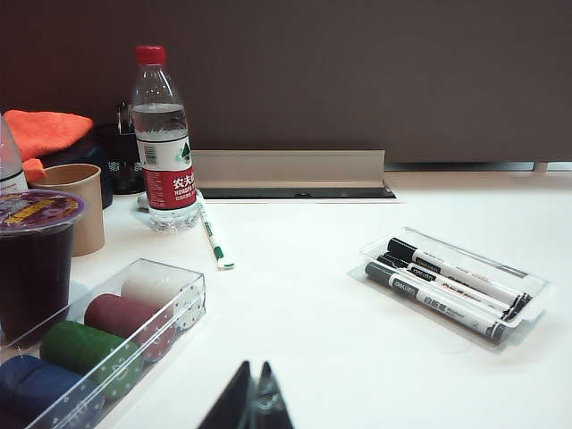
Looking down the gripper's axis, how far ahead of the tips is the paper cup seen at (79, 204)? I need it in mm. Approx. 234 millimeters.
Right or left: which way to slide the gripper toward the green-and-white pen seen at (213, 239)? The answer is left.
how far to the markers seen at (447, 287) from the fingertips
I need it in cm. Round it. Around 34 centimeters, I'd say.
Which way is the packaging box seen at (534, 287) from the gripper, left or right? The packaging box seen at (534, 287)? right.
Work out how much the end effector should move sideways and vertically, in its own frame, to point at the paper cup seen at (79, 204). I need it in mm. The alignment correction needed for the paper cup seen at (79, 204) in the gripper's own frame is 171 millimeters left and 76 millimeters down.
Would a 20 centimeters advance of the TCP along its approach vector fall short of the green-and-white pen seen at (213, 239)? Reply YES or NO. YES.
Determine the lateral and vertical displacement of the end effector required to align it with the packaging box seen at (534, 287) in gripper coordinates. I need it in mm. The alignment correction needed for the packaging box seen at (534, 287) in gripper coordinates is 232 millimeters right and 164 millimeters down.
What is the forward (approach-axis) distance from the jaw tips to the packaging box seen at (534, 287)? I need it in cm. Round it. Still 24 centimeters.
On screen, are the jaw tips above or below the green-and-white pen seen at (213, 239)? The jaw tips appear below the green-and-white pen seen at (213, 239) in the picture.
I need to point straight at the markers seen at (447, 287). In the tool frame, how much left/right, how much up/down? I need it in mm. The sideways and vertical offset from the gripper's axis to the markers seen at (447, 287) is 157 millimeters right and 174 millimeters down.
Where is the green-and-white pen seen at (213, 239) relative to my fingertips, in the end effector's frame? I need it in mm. You'd move 95 millimeters left, 193 millimeters down and 363 millimeters forward.
